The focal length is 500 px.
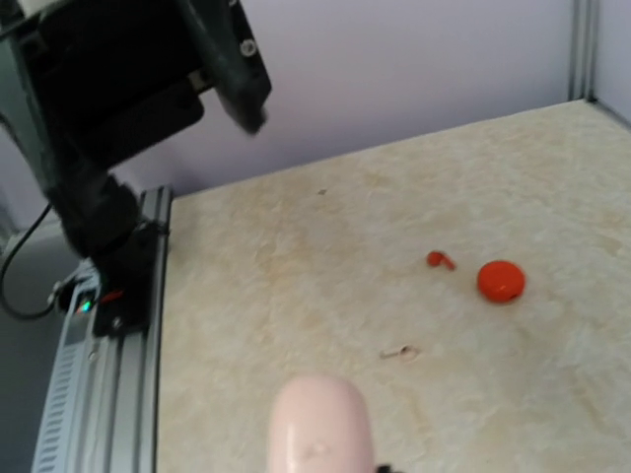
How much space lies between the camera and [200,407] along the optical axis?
0.46 metres

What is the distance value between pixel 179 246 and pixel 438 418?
41.2 centimetres

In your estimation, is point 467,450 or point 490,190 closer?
point 467,450

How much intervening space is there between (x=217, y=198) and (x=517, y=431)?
524 millimetres

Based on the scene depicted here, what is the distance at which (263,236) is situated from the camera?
2.127ft

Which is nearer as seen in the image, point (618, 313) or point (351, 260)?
point (618, 313)

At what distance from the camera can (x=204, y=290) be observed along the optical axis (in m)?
0.59

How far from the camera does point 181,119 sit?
0.20 meters

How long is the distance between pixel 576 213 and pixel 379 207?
247mm

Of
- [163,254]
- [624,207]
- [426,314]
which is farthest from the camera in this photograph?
[163,254]

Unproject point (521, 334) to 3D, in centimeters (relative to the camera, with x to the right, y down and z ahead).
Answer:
(20.0, 9.3, 45.2)

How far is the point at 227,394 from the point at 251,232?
9.87 inches

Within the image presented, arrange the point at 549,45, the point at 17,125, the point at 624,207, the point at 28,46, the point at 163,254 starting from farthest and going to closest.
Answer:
the point at 549,45 > the point at 163,254 > the point at 624,207 > the point at 28,46 > the point at 17,125

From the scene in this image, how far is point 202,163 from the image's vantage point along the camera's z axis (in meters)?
0.80

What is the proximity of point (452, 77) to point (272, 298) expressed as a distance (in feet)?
1.58

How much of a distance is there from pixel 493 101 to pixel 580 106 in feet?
0.48

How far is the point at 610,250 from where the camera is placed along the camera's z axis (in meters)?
0.51

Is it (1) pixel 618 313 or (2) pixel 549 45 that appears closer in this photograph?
(1) pixel 618 313

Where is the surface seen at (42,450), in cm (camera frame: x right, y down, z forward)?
(-26.6, 21.2, 44.2)

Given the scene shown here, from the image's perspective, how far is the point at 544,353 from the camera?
43.0 cm

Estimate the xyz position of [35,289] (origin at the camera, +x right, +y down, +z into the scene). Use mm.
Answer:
(-387, 74, 654)

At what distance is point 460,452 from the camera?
37.6 centimetres

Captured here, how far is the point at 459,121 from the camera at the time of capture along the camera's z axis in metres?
0.83
